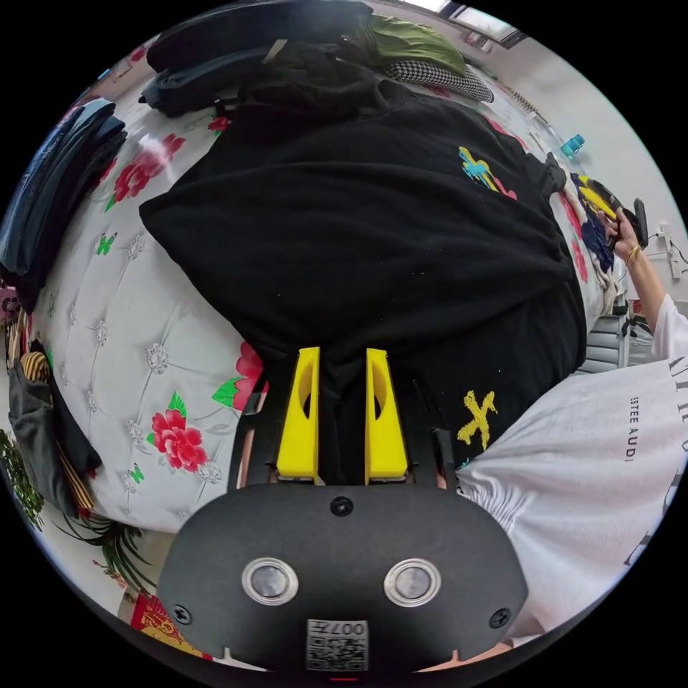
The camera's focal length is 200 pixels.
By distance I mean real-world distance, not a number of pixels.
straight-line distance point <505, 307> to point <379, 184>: 0.194m.
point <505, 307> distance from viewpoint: 0.189m.
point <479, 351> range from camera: 0.197m.
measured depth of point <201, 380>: 0.173m.
